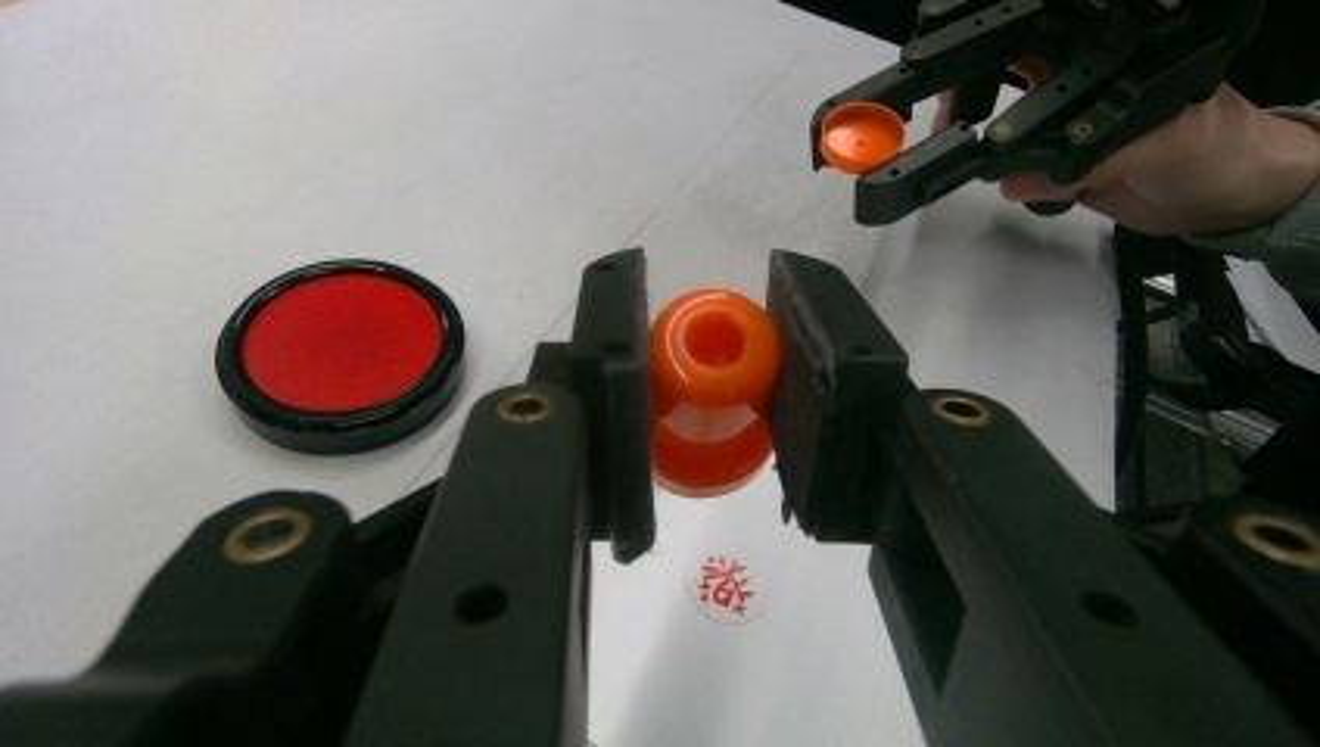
Suppose a depth sensor read the orange stamp as exactly as far away as the cap at pixel (860, 135), and the reading for the cap at pixel (860, 135) was accurate. Was the reading for the orange stamp too low or too high?
A) too high B) too low
A
Would a depth camera at this viewpoint give the orange stamp a lesser depth reading than the cap at pixel (860, 135)?
A) no B) yes
B
To spot the cap at pixel (860, 135) near the end of an edge-to-edge sweep of the photo, should the sweep begin at the right or left edge?
A) left B) right
A
